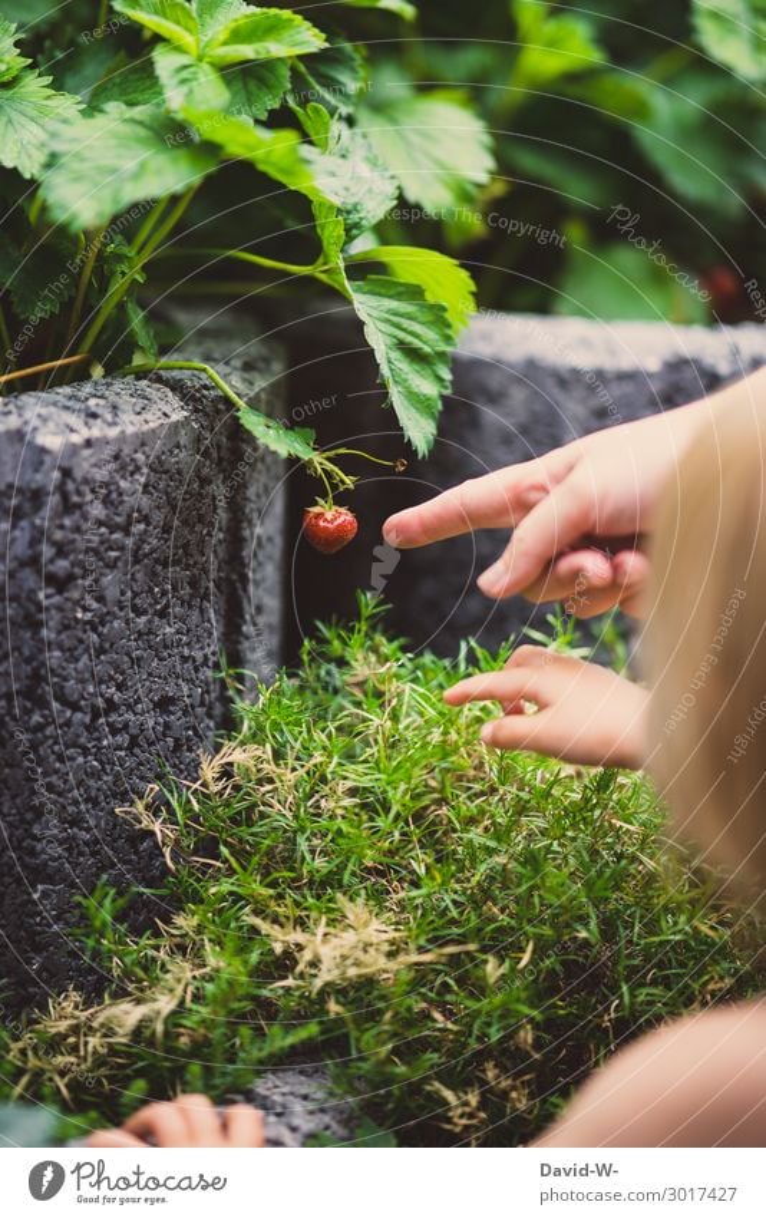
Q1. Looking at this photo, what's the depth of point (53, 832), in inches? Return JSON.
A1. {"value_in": 26}

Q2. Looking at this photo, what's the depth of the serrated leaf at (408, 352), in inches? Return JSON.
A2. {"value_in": 27}

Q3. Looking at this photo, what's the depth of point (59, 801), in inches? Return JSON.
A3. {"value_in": 26}

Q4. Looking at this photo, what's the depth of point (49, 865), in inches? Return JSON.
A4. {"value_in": 26}

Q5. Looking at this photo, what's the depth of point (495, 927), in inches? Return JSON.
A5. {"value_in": 26}

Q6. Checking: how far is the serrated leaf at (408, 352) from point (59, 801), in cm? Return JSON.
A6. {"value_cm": 22}

